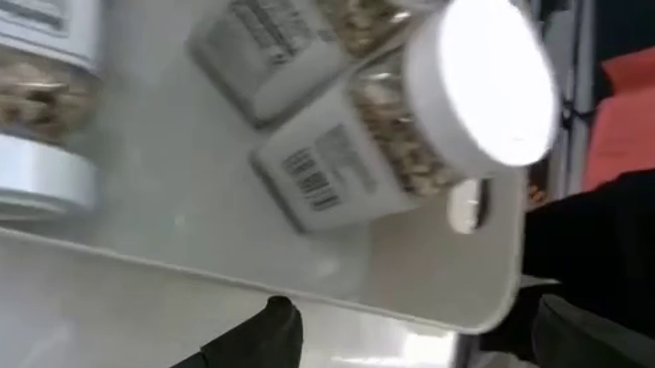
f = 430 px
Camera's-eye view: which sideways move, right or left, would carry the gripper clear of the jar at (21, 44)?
Right.
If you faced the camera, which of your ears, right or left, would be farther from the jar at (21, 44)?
Left.
